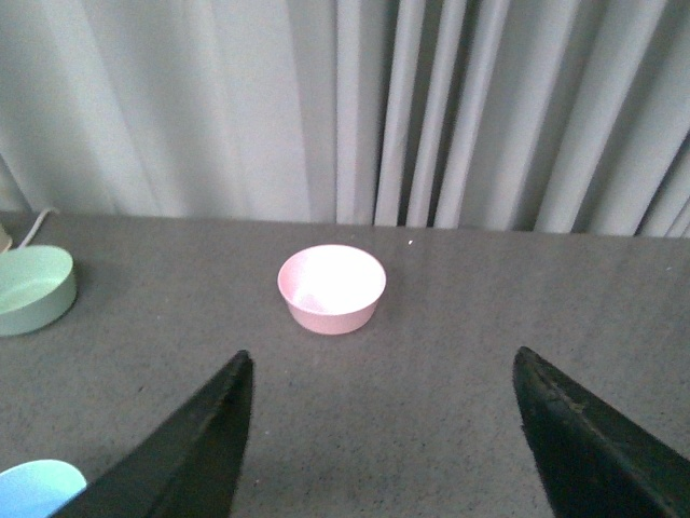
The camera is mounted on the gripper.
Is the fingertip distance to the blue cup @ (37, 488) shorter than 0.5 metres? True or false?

true

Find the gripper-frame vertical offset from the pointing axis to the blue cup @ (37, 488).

down: 0.190 metres

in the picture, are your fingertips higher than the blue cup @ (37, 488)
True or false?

true

